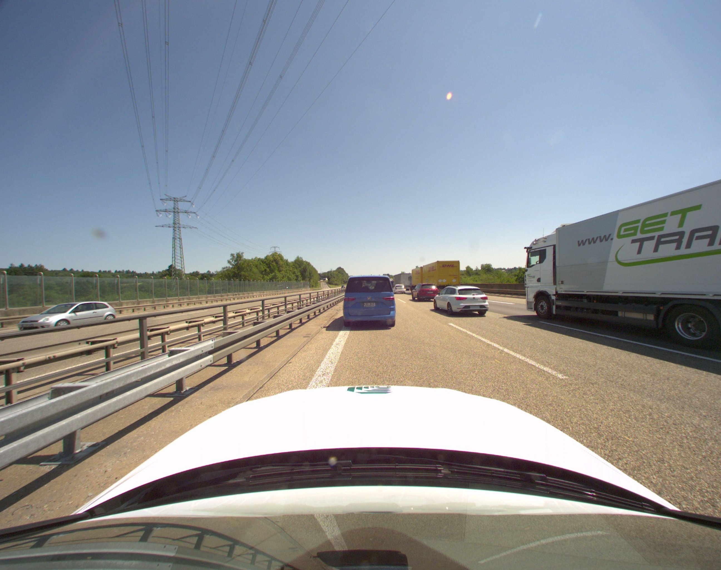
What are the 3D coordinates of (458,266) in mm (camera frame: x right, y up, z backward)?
(10279, 1814, -29767)

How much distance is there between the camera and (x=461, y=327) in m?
9.30

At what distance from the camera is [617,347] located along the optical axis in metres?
6.21

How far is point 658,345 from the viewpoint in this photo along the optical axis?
628cm

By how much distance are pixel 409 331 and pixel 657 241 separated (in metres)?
6.79

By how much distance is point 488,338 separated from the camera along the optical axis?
7.41 metres

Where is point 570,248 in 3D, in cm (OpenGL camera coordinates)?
(741, 123, -975)

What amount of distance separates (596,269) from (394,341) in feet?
23.3

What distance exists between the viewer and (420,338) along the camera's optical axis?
7.54 m

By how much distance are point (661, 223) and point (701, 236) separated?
981 millimetres

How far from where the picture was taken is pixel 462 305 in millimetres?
12380

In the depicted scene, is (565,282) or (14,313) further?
(14,313)

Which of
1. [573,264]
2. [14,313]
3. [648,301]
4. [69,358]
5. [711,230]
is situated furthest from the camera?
[14,313]

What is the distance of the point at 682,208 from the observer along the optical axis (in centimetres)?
635

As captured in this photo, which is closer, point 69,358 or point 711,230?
point 69,358

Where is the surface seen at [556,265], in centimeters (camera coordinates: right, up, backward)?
(744, 71, -1053)

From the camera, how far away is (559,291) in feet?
34.1

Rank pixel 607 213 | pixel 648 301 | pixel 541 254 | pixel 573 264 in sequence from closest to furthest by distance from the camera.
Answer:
pixel 648 301
pixel 607 213
pixel 573 264
pixel 541 254

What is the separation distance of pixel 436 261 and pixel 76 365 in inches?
1108

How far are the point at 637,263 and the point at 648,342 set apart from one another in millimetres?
2193

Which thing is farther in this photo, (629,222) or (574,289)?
(574,289)

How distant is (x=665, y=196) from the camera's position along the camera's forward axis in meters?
6.66

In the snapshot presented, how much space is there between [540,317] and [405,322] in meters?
6.01
